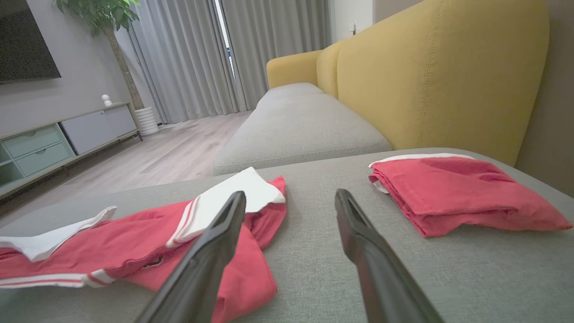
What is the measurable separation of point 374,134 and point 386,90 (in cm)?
15.3

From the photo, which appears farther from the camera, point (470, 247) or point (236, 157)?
point (236, 157)

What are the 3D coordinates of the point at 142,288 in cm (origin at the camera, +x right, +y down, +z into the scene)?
(-15.2, 11.5, 22.9)

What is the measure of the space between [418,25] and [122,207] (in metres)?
0.751

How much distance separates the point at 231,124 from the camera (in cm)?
280.8

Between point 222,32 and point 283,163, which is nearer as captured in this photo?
point 283,163

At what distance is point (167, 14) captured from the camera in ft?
10.200

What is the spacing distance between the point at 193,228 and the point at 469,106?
2.088 feet

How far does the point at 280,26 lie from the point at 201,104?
1712 mm

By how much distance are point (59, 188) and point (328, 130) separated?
2266 millimetres

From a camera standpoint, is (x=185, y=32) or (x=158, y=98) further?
(x=158, y=98)

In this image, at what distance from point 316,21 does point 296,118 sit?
3.071m

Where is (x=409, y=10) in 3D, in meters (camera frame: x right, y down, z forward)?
(0.335, -0.460, 0.585)

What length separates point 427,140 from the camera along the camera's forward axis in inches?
22.35

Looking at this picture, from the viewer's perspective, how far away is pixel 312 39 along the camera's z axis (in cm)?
324.8

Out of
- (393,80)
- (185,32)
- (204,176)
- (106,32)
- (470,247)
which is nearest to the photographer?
(470,247)

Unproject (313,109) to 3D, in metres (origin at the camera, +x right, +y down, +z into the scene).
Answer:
(0.120, -0.309, 0.983)

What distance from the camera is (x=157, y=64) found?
133.50 inches

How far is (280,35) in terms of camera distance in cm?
322.5

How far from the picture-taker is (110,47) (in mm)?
2843

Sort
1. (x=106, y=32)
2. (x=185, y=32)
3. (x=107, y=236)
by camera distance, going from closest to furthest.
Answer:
1. (x=107, y=236)
2. (x=106, y=32)
3. (x=185, y=32)

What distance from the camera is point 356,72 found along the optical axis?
1016mm

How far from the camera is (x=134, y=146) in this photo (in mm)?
2610
